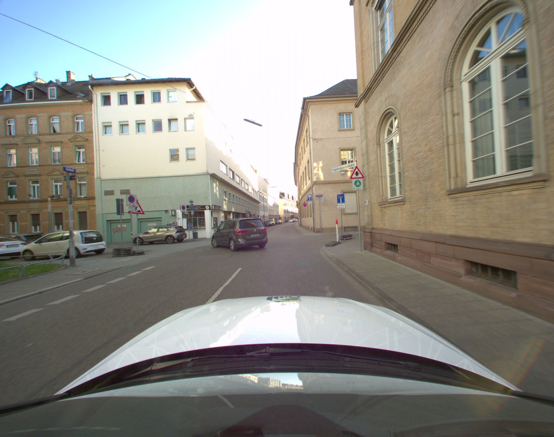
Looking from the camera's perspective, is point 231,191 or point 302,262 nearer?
point 302,262

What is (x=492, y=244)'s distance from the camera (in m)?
3.25

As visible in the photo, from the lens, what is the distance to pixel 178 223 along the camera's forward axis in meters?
20.5

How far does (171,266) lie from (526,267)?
8489 millimetres

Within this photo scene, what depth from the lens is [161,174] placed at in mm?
20573

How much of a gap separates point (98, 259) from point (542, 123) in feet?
47.3

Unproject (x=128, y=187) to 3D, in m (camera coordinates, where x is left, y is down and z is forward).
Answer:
(15.11, -2.87, 20.54)

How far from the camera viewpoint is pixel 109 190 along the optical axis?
809 inches

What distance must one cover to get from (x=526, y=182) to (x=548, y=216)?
0.48 m

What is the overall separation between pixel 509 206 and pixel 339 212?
57.5ft

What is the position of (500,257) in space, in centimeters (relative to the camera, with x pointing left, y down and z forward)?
(-328, 59, 309)

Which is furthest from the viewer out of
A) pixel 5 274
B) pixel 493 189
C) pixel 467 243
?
pixel 5 274

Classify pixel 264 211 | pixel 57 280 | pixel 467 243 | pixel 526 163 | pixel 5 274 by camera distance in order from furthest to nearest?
pixel 264 211 → pixel 5 274 → pixel 57 280 → pixel 467 243 → pixel 526 163

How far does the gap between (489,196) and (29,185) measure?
110 feet

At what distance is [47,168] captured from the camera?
20.8 metres

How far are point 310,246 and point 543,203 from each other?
28.2 feet

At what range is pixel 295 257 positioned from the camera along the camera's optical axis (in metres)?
7.93

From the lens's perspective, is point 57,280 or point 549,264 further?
point 57,280

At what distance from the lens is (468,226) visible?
3.73 m

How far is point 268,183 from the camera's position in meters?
73.1

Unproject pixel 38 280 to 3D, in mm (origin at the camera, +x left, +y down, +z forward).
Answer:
(7342, 1879, 6285)

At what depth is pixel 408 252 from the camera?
5438 mm
